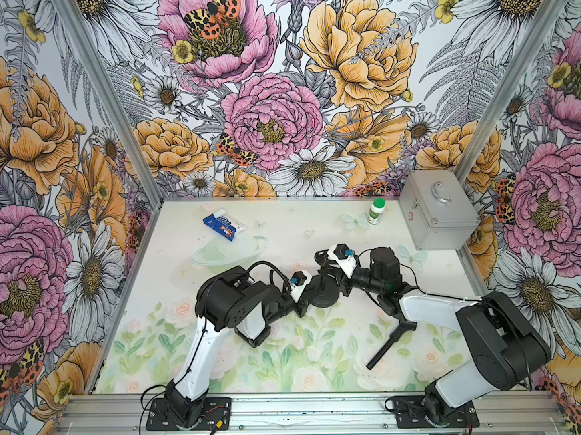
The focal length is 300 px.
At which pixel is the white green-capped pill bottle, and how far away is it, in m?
(377, 207), 1.091 m
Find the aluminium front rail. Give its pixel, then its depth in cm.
(253, 411), 77.4 cm
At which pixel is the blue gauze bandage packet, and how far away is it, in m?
(228, 228), 1.098 m
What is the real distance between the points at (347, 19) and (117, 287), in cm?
105.5
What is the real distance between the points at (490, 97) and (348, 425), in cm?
103.8
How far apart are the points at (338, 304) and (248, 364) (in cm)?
32.0
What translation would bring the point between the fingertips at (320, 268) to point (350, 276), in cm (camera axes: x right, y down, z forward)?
7.0, 1.0, -8.1
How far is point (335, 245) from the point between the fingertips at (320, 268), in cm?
12.7
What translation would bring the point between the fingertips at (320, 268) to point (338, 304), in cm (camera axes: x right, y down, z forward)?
6.3, 12.2, 7.2
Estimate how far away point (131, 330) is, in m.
0.893
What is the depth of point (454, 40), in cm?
83.4
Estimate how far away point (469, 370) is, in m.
0.547
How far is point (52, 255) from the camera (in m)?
0.724
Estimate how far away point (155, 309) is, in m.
0.937
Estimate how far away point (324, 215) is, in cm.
119.1
